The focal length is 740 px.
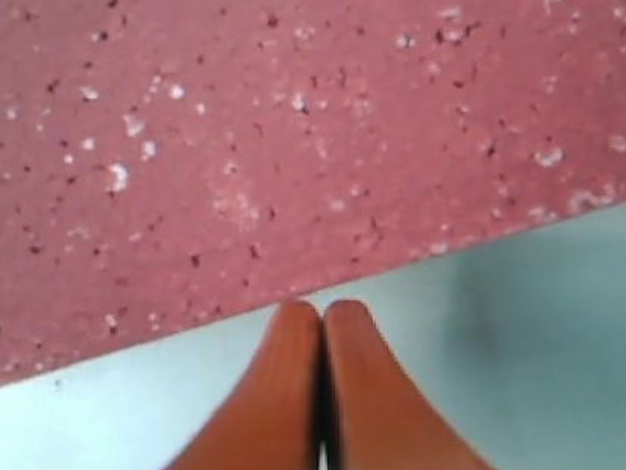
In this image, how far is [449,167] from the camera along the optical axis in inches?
4.61

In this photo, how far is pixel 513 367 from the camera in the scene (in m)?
0.165

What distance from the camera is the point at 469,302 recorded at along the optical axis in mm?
165

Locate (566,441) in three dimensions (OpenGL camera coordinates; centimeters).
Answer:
(5.4, -4.3, -16.4)

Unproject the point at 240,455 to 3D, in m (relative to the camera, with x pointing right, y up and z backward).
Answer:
(-0.007, -0.022, -0.077)

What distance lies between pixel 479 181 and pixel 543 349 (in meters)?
0.063

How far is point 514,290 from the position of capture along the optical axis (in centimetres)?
16.5

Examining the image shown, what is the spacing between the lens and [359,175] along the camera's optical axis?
0.119 metres

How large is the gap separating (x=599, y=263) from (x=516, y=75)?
2.53 inches

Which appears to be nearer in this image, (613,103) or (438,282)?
(613,103)

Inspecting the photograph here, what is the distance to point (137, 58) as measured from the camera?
123 millimetres

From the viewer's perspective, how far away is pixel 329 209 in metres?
0.119

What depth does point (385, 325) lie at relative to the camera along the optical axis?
0.166 metres

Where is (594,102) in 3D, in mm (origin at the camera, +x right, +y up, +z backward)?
(44, 21, -115)

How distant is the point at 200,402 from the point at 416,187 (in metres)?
0.079

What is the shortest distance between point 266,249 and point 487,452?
77 mm

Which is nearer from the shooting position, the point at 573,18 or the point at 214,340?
the point at 573,18

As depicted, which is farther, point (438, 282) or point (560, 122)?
point (438, 282)

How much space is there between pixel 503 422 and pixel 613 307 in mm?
34

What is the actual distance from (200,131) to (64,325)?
0.127 ft

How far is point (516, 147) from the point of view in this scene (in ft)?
0.380
